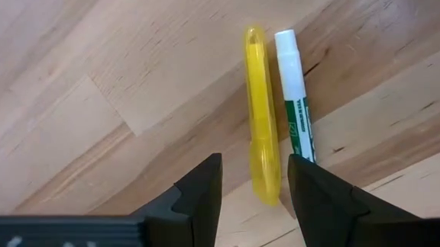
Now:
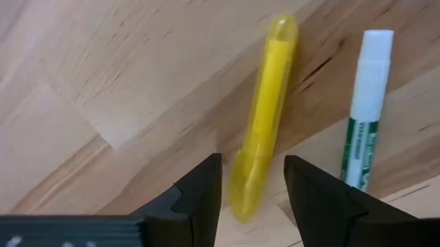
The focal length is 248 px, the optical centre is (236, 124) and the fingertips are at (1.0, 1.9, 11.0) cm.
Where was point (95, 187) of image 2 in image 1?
[115, 171]
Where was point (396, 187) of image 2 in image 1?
[376, 176]
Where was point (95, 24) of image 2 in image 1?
[136, 30]
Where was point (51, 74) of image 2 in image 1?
[94, 70]
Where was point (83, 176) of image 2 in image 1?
[105, 161]
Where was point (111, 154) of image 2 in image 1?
[133, 140]
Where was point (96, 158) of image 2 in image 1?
[120, 143]
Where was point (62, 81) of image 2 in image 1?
[101, 76]
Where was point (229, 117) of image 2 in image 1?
[236, 110]
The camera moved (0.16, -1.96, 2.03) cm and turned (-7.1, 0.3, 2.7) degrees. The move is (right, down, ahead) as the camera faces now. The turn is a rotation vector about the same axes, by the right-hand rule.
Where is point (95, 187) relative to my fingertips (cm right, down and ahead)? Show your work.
Same point in image 1: (115, 171)
Lens distortion: small
With the camera's turn undone = (115, 171) rotated by (7.1, -0.3, -2.7) degrees = (117, 145)
Parallax in y = 145 - 187 = -42 px
Pixels from centre = 145 - 124 = 21 px
Depth = (focal length · move down - pixels from centre · move ahead) / parallax = (248 · (-1.96) - 21 · 2.03) / (-42) = (-486.08 - 42.63) / (-42) = -528.71 / (-42) = 12.6 cm
Right of the camera = (x - centre x) · depth / focal length = (95 - 236) · 12.6 / 248 = -7.2 cm
Down from the camera = (y - centre y) · depth / focal length = (187 - 124) · 12.6 / 248 = 3.2 cm
Offset = (right, down, depth) - fingertips = (-7.2, 3.2, 12.6) - (1.0, 1.9, 11.0) = (-8.2, 1.3, 1.6) cm
Between the fingers? no
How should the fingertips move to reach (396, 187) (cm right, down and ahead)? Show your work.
Same point in image 1: (376, 176)
Lens distortion: small
With the camera's turn undone = (376, 176) rotated by (7.1, -0.3, -2.7) degrees = (374, 138)
Parallax in y = 138 - 187 = -49 px
Pixels from centre = 138 - 124 = 14 px
Depth = (focal length · move down - pixels from centre · move ahead) / parallax = (248 · (-1.96) - 14 · 2.03) / (-49) = (-486.08 - 28.42) / (-49) = -514.5 / (-49) = 10.5 cm
Right of the camera = (x - centre x) · depth / focal length = (396 - 236) · 10.5 / 248 = 6.8 cm
Down from the camera = (y - centre y) · depth / focal length = (187 - 124) · 10.5 / 248 = 2.7 cm
Offset = (right, down, depth) - fingertips = (6.8, 2.7, 10.5) - (1.0, 1.9, 11.0) = (5.8, 0.8, -0.5) cm
Between the fingers? no
